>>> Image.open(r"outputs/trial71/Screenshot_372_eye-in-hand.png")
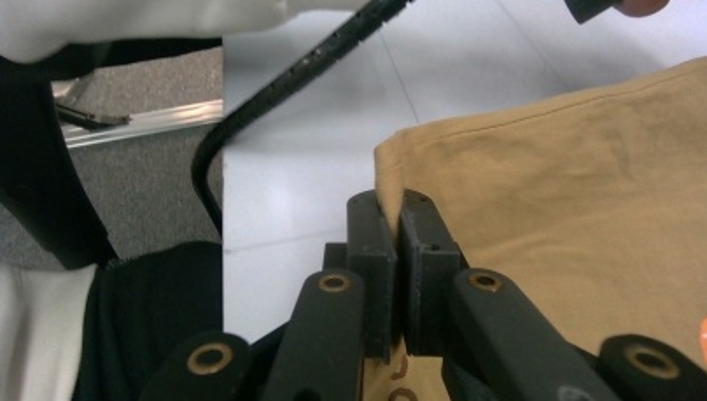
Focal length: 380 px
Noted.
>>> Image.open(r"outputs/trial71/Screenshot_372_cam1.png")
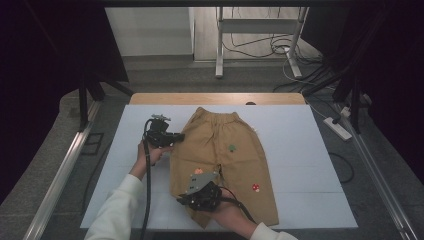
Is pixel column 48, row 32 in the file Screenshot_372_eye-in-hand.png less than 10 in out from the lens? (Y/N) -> Y
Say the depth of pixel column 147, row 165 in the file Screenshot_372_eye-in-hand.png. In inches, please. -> around 40.0 in
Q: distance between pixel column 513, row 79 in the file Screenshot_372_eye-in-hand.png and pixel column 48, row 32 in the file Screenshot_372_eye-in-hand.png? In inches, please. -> around 9.9 in
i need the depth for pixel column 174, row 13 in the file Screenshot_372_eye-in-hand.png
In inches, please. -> around 7.1 in
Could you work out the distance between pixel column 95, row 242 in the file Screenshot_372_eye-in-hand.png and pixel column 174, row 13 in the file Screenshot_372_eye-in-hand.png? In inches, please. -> around 10.3 in
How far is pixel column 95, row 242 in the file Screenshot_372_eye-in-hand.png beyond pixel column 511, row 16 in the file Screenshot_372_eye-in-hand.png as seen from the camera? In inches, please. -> around 3.3 in
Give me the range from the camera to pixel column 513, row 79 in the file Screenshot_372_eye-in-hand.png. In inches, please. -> around 9.0 in
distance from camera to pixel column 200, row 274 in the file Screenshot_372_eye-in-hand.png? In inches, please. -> around 10.4 in
